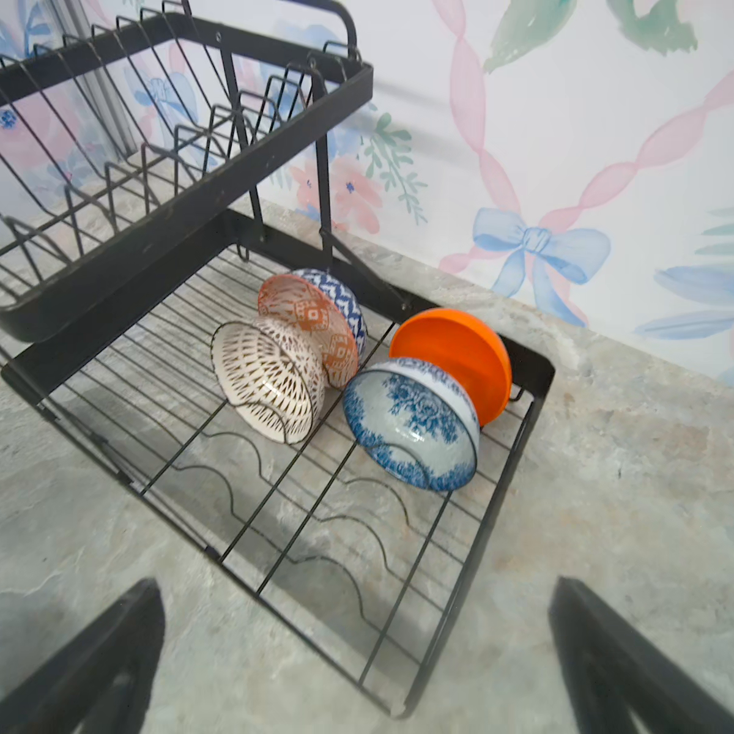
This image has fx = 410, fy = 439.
To keep a napkin apart from the dish rack at (102, 281), which side of the photo, right or left, should it be placed on?
=> right
If this photo were rotated 180 degrees, would the dish rack at (102, 281) end up left of centre?
=> no
